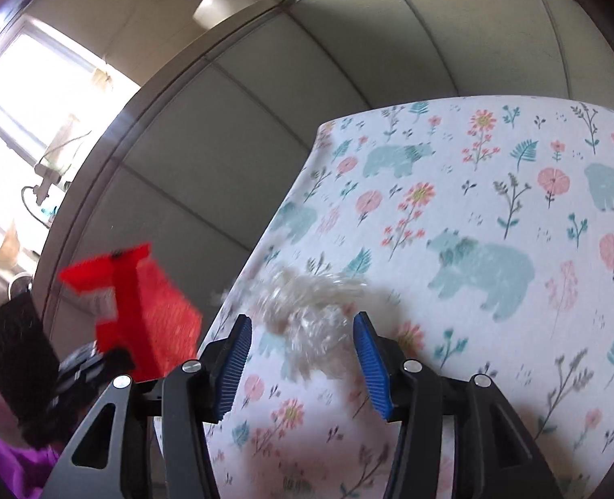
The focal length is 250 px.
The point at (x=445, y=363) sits 95 mm from the camera.
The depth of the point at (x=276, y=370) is 158 mm.
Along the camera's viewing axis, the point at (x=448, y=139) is 152 mm out.
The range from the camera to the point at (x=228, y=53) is 511 mm.
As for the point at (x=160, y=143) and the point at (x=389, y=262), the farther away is the point at (x=160, y=143).
